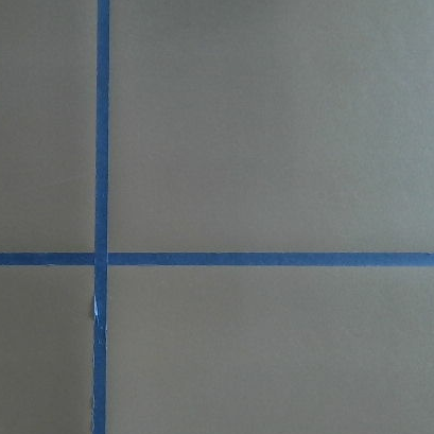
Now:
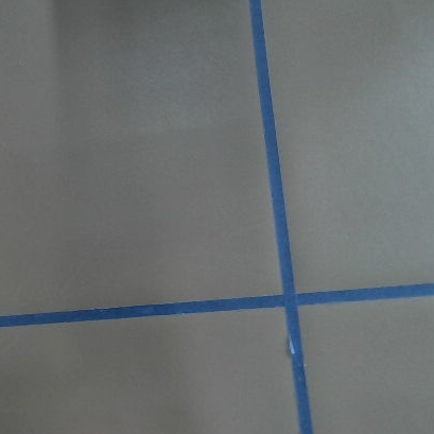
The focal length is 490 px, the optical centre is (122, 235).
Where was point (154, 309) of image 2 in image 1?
out of view
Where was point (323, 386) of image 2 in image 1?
[122, 351]
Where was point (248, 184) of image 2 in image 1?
[73, 131]
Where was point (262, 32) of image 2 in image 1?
out of view
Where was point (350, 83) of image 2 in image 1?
[192, 32]
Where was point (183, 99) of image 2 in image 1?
[15, 30]
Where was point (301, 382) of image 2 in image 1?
[102, 346]
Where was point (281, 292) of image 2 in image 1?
[93, 250]
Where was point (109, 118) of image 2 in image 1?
out of view
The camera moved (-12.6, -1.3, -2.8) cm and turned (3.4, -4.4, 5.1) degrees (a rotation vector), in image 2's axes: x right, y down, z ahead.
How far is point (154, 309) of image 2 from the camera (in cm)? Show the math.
In image 1: out of view, so can't triangulate
Depth ~ 43.0 cm
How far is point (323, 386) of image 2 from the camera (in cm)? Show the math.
In image 1: (122, 351)
Lens distortion: small
Corrected for the turn = (122, 351) rotated by (-3.4, 4.4, -5.1) degrees = (172, 380)
Parallax in x = 172 - 323 = -151 px
Pixels from centre = 172 - 122 = 50 px
Depth = (focal length * move right - pixels from centre * move ahead) / parallax = (490 * (-12.6) - 50 * (-2.8)) / (-151) = (-6174 - (-140)) / (-151) = -6034 / (-151) = 40.0 cm
